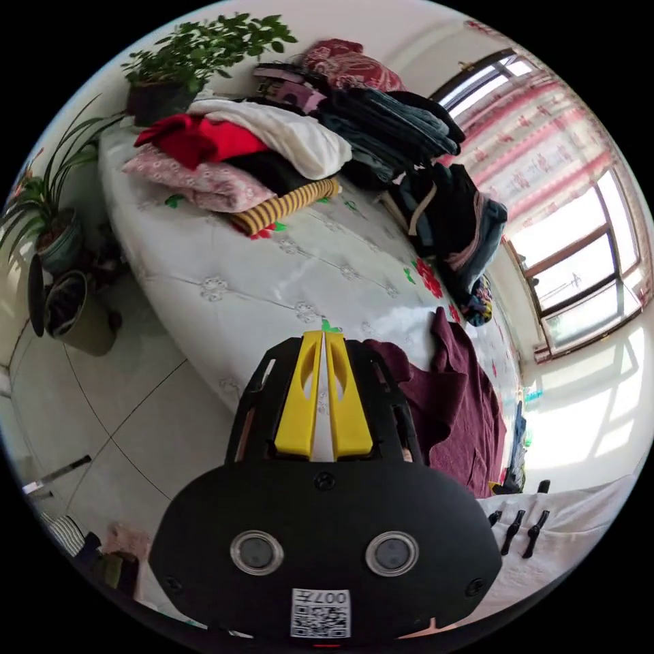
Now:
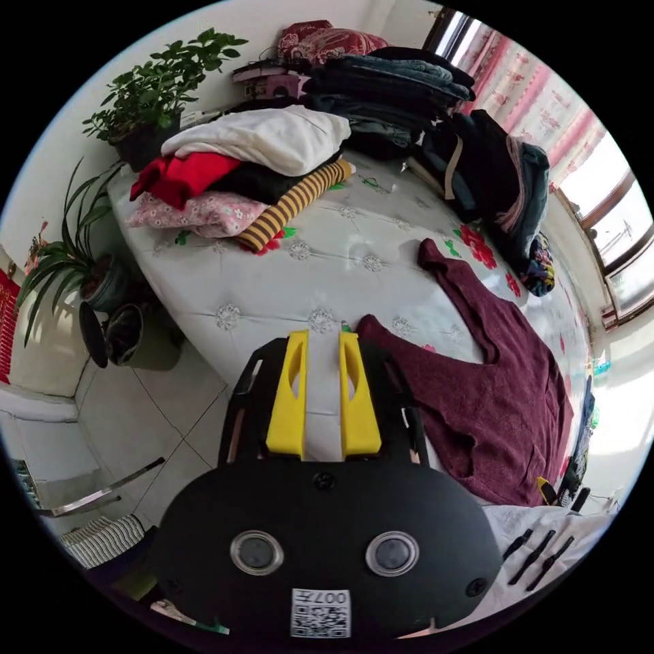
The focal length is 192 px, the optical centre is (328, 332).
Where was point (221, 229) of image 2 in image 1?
[226, 201]
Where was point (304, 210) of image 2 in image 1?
[295, 212]
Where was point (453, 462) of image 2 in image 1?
hidden
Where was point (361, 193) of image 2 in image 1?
[342, 212]
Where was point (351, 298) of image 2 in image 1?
[329, 298]
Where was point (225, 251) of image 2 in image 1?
[218, 226]
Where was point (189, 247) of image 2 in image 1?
[179, 212]
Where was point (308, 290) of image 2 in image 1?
[293, 282]
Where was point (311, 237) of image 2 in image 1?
[299, 237]
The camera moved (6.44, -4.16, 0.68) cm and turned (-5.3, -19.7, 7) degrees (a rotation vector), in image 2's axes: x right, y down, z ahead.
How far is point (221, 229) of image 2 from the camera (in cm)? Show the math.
In image 1: (226, 201)
Lens distortion: too large to triangulate
Estimated depth ≈ 22.1 cm
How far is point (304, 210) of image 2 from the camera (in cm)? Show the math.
In image 1: (295, 212)
Lens distortion: too large to triangulate
Estimated depth ≈ 32.7 cm
